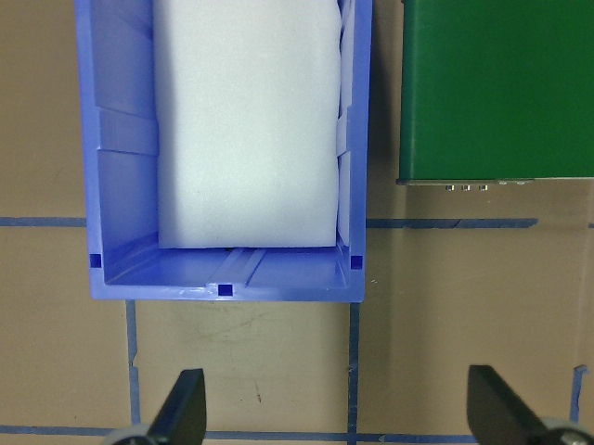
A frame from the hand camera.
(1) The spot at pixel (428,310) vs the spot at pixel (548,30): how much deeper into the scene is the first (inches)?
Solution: Approximately 3.5 in
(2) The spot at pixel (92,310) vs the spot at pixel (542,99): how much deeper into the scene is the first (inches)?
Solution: Approximately 3.9 in
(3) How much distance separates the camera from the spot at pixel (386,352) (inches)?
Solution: Approximately 16.8 in
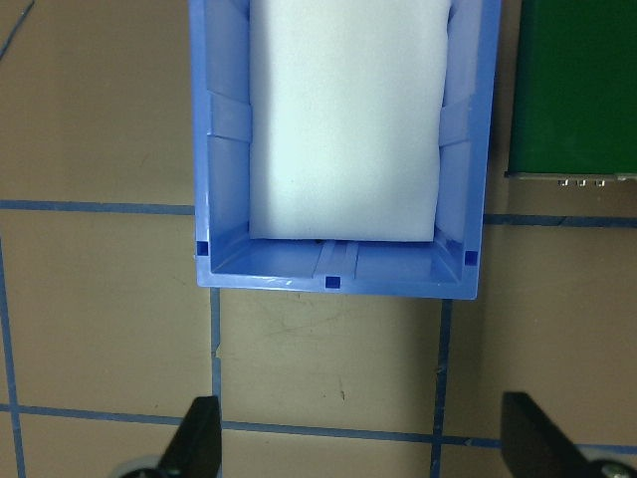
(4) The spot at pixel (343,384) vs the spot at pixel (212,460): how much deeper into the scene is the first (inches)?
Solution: Approximately 12.8 in
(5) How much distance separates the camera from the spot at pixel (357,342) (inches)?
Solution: Approximately 17.6 in
